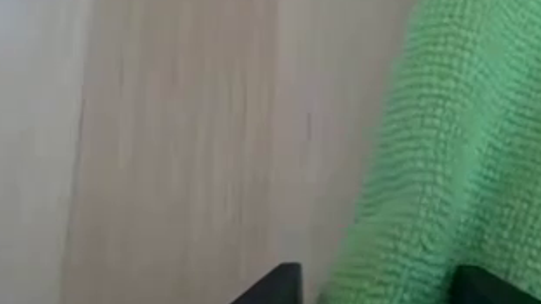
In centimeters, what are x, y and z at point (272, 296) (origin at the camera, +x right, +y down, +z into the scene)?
(0.0, 2.4, 9.1)

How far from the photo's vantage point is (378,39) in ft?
0.413

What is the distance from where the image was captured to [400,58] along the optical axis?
114mm

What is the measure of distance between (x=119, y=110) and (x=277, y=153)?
40 mm

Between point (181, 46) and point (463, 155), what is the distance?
2.76 inches

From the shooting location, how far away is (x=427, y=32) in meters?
0.112

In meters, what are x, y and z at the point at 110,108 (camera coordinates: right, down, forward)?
(-0.037, -0.010, 0.138)

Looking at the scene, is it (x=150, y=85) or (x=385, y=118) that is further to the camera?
(x=150, y=85)

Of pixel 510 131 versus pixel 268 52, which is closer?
pixel 510 131

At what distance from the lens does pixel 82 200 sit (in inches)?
5.24

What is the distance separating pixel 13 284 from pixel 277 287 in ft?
0.229

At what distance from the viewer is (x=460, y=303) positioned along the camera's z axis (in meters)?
0.099

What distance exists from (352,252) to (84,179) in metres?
0.066

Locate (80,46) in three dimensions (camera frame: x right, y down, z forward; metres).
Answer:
(-0.045, -0.025, 0.144)

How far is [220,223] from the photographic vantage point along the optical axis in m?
0.123

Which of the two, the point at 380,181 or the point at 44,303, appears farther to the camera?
the point at 44,303

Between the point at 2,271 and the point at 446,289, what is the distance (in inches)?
3.88

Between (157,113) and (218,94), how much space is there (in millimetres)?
15

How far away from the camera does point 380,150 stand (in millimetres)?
109

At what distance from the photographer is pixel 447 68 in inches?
4.23

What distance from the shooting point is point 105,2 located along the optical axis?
0.146m
